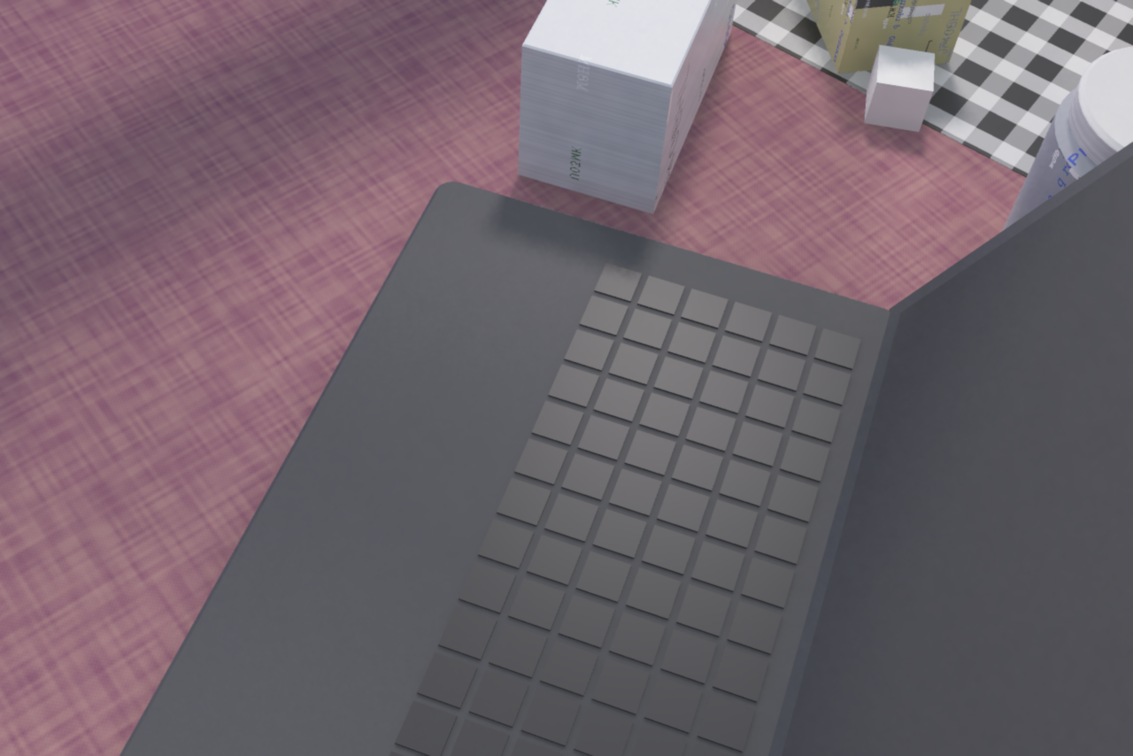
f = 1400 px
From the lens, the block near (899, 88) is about 64.9cm away.
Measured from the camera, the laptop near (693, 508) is 52.8cm away.
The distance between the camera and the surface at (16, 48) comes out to 67.2cm.
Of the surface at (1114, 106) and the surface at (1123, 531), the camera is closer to the surface at (1123, 531).
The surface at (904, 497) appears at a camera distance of 48.9cm.
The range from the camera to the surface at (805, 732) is 46.1cm.
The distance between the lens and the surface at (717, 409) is 55.6cm.
